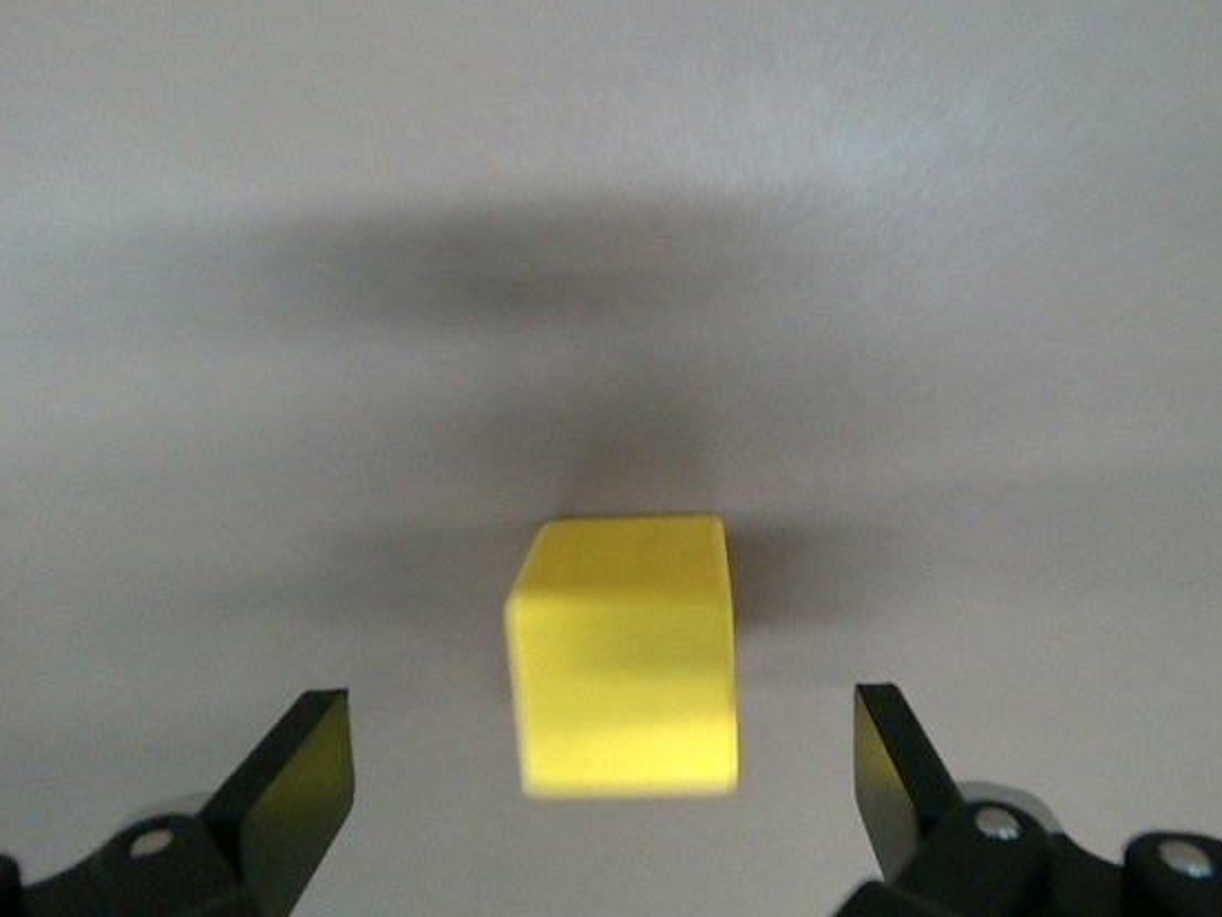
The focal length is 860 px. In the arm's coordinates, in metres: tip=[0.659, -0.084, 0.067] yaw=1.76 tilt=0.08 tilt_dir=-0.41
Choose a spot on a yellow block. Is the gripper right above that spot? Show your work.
Yellow block: pixel (622, 602)
Spot straight below the gripper: (615, 637)
Error right in the image ≈ 0.002 m
Error up in the image ≈ 0.008 m
Image right, in the arm's axes = (cos(yaw), sin(yaw)) = (cos(1.76), sin(1.76)) = (-0.188, 0.982)
Image up, in the arm's axes = (-sin(yaw), cos(yaw)) = (-0.982, -0.188)
Move = error right * image right + error up * image up = 0.002 * (-0.188, 0.982) + 0.008 * (-0.982, -0.188) = (-0.008, 0.000) m
New position = tip + move = (0.659, -0.084) + (-0.008, 0.000) = (0.651, -0.084) m
Length of the move = sqrt((-0.008)^2 + 0.000^2) = 0.008 m
Lined up (within 0.02 m)? 0.008 < 0.02, so yes
